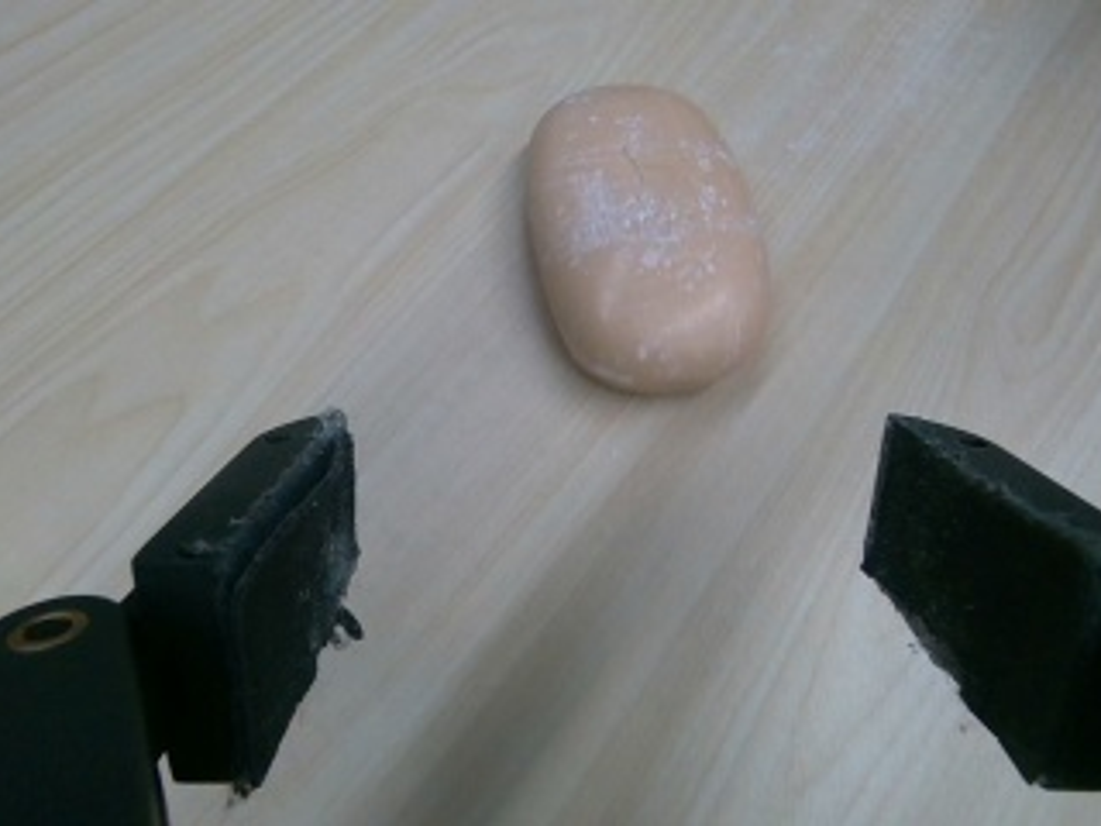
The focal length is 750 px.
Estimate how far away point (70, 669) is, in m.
0.059
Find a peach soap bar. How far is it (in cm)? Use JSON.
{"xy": [645, 235], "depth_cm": 18.0}
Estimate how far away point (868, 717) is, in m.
0.162
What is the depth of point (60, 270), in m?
0.199
